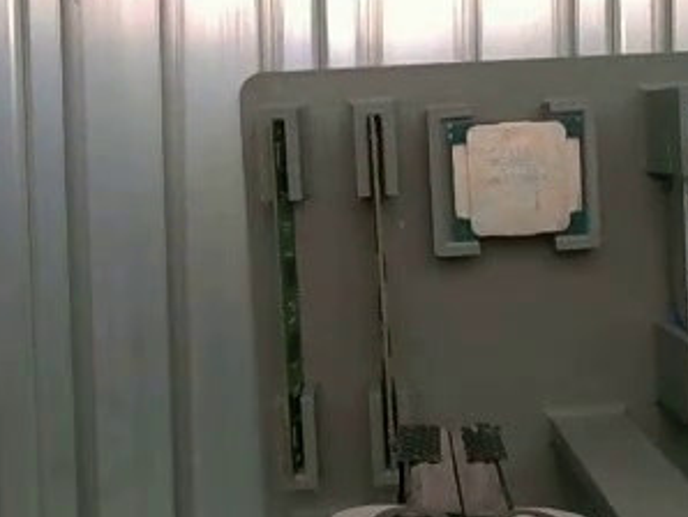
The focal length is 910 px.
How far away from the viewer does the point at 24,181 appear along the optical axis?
1.218 feet

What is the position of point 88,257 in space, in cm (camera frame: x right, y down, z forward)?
(-10.3, -0.1, 37.5)

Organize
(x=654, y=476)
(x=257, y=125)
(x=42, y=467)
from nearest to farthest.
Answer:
(x=654, y=476), (x=257, y=125), (x=42, y=467)

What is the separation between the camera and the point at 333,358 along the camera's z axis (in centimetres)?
36.9

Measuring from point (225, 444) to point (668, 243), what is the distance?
197 mm

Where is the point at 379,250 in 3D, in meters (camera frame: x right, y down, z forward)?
(0.014, -0.004, 0.357)

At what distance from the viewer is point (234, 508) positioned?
15.19 inches

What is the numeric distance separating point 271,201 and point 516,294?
104 millimetres

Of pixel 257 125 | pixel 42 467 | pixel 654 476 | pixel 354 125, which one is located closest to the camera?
pixel 654 476

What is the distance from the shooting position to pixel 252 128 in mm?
360

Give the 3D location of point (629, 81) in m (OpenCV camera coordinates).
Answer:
(0.114, -0.071, 0.354)

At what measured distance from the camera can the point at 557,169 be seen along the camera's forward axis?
344 millimetres

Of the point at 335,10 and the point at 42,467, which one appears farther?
the point at 42,467

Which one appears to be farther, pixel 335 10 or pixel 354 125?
pixel 335 10

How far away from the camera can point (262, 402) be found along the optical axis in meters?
0.377

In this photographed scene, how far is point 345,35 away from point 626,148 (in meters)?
0.122

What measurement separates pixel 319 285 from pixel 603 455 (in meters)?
0.124

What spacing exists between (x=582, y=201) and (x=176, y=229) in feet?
0.532

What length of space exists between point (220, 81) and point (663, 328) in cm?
20.1

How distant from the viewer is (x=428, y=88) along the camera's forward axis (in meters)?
0.355

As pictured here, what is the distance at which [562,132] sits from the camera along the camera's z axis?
1.124 feet

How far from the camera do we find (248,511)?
386 mm

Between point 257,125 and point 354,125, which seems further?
point 257,125
